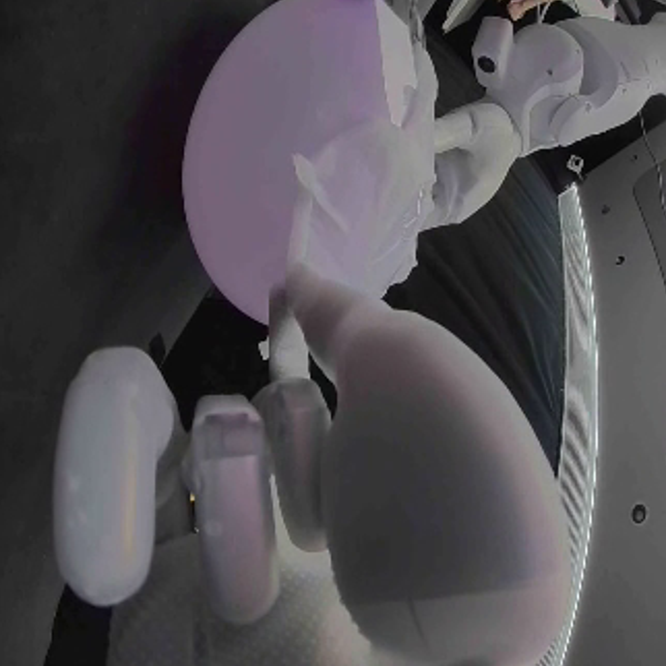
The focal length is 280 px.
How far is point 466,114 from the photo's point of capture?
212 millimetres

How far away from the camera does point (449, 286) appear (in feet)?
3.296

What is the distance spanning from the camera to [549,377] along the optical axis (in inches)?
49.12

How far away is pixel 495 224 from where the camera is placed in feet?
4.191

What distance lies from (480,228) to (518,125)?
1.124 metres

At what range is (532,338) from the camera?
1232 millimetres

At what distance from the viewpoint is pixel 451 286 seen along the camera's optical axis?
1010mm

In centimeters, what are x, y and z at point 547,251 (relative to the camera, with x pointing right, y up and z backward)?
(144.1, 48.0, -155.5)

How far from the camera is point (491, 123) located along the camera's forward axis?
21.7cm

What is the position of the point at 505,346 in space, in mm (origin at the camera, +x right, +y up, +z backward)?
(765, -34, -1104)

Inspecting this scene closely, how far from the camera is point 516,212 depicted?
4.734ft

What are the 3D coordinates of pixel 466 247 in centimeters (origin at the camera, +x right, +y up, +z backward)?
(56.7, 30.4, -110.9)

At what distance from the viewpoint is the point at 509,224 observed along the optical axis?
1.358 meters
